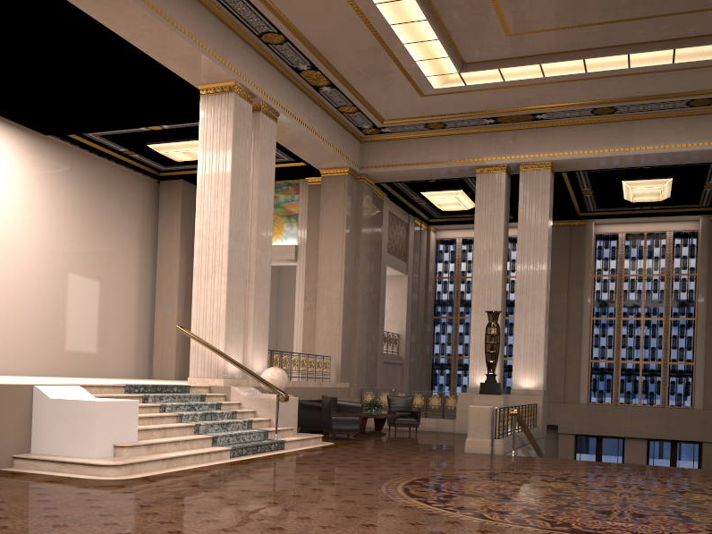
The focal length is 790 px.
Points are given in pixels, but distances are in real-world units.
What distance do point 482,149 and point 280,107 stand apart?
5.56m

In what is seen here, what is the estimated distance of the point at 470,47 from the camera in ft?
50.7

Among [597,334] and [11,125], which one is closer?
[11,125]

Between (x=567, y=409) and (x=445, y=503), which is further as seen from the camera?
(x=567, y=409)

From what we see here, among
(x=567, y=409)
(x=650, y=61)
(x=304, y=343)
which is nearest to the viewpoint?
(x=650, y=61)

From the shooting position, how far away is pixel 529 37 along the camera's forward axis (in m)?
15.0

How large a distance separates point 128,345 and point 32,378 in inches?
267

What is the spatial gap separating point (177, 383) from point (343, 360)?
5257 mm

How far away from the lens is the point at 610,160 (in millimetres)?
18566

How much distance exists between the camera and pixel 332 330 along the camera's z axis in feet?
63.4

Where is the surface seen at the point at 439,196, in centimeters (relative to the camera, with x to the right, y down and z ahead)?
(232, -193, 2249)

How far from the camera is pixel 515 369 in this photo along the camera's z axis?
18.4 meters

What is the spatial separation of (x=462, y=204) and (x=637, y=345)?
280 inches

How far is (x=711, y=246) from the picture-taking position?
23.7 m

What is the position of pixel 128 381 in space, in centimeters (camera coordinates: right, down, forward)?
(-439, 219, 1489)

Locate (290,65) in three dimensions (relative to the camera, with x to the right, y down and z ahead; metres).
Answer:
(-1.29, -3.88, 15.97)

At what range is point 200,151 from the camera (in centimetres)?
1452

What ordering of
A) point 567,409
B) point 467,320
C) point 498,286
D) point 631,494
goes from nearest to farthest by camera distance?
point 631,494
point 498,286
point 567,409
point 467,320

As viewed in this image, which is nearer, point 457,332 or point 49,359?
point 49,359

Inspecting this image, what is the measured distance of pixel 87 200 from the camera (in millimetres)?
19077

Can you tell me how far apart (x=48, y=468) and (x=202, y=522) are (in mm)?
3472

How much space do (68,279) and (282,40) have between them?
771 centimetres

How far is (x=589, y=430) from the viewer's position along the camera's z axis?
23592 millimetres
